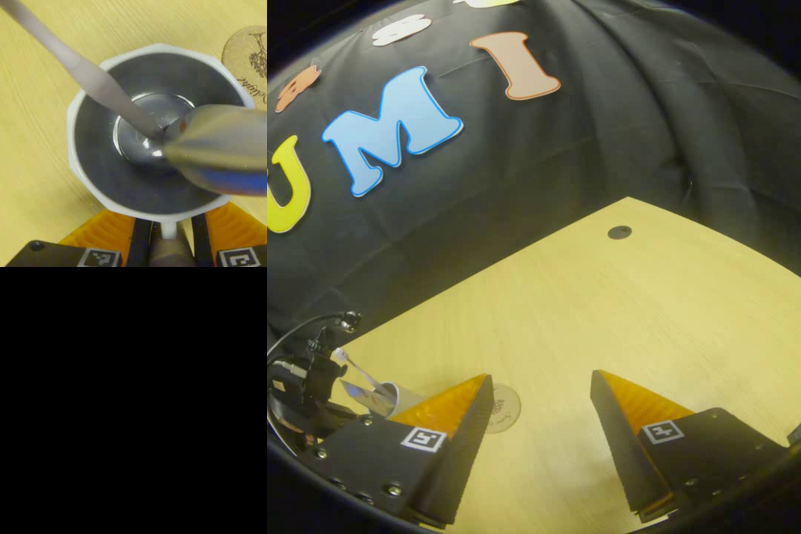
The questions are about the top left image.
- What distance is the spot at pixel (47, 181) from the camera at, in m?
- around 0.185 m
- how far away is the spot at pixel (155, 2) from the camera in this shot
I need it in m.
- around 0.161 m
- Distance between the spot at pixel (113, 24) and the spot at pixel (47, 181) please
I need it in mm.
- around 164 mm
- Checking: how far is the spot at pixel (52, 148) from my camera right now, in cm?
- around 18.1 cm
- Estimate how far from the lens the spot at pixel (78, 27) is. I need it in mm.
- around 167 mm
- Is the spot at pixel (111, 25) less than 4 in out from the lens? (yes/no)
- no
